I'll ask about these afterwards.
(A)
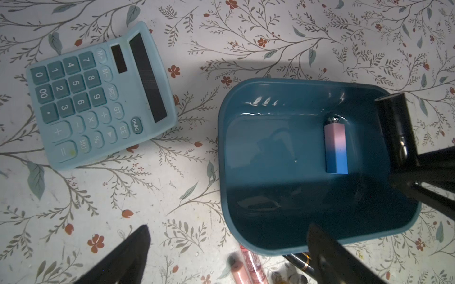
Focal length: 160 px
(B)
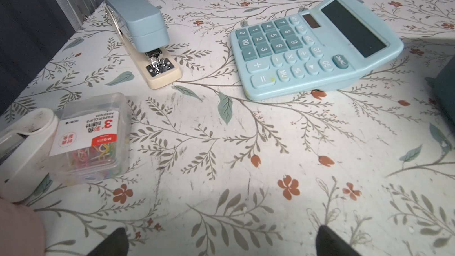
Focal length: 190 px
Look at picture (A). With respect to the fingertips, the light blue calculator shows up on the left side of the frame.
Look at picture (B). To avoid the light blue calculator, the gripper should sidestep left.
